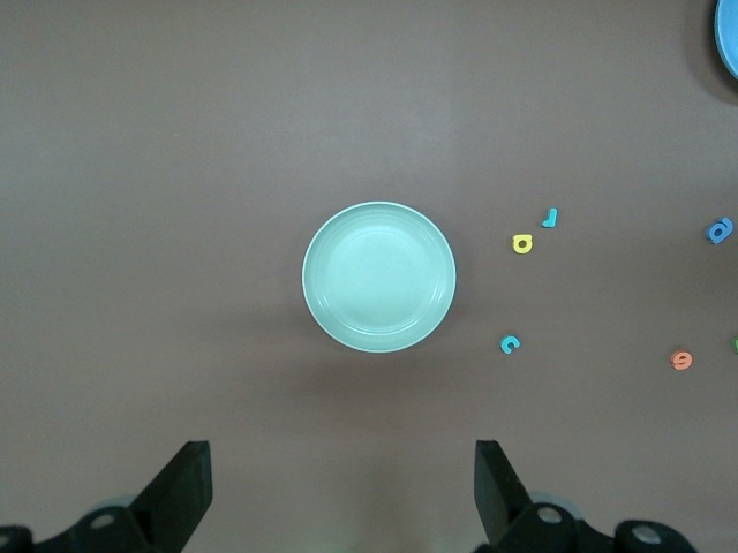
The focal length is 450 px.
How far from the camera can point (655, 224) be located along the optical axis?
592 mm

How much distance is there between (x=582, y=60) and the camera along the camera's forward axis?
557 mm

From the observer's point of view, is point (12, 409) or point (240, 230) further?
point (12, 409)

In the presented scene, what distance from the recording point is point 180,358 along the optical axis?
2.023 ft

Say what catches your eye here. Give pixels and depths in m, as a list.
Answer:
- green plate (379, 277): 0.596 m

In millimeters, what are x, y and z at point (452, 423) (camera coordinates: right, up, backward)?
(114, -203, -636)

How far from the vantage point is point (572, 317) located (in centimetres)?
61.2

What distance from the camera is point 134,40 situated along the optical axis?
0.55 metres

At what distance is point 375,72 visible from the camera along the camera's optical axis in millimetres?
557

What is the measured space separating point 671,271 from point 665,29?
30.7 cm

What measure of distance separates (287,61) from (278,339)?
35.9cm

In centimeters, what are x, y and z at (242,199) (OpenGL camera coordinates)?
(-16.9, 10.6, -58.1)

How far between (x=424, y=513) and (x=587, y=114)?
599 mm

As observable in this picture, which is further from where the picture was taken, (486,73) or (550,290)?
(550,290)

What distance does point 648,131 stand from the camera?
57.2 cm

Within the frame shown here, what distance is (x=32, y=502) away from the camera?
2.135 ft

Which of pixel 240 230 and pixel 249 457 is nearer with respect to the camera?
pixel 240 230

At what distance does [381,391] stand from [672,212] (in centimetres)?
46.1
